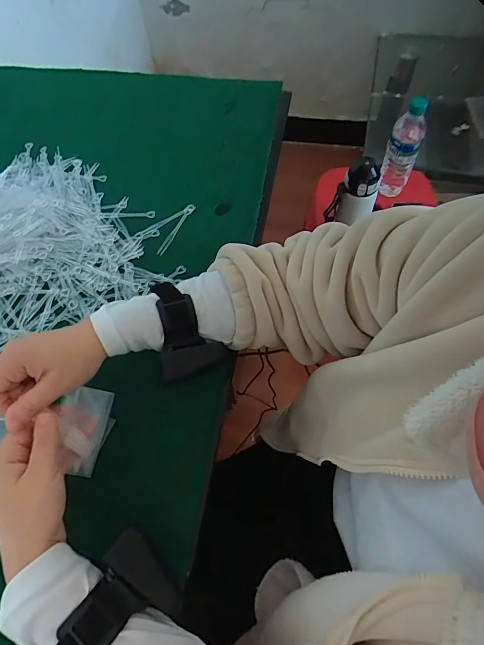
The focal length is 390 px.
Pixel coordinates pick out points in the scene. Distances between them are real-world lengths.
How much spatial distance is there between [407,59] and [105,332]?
1.338m

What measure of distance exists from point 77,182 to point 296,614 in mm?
588

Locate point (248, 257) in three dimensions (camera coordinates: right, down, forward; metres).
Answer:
(0.007, -0.067, 0.400)

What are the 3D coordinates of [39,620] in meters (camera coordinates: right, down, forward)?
(-0.143, 0.211, 0.276)

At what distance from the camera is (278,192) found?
145.5cm

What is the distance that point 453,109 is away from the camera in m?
1.096

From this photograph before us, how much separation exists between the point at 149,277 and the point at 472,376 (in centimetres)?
39.5

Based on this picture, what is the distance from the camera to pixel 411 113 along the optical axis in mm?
753

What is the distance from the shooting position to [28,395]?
33.3 cm

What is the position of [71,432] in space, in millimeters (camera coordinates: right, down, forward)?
(-160, 103, 368)

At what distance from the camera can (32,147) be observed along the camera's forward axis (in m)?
0.607

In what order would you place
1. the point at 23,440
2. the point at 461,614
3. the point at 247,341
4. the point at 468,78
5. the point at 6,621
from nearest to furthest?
the point at 461,614, the point at 6,621, the point at 23,440, the point at 247,341, the point at 468,78

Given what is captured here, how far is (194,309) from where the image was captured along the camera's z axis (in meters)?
0.394

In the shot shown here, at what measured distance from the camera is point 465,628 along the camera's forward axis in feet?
0.513

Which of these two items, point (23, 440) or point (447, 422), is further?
point (23, 440)

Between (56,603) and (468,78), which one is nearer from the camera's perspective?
(56,603)

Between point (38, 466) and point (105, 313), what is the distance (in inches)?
5.63

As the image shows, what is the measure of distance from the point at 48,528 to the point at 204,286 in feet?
0.809

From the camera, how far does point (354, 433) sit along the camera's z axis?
1.080ft

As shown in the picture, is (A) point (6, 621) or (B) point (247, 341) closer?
(A) point (6, 621)

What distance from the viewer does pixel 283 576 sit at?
458 mm

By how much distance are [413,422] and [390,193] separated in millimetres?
845

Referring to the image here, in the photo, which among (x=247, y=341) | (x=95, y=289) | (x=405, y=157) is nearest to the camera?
(x=247, y=341)
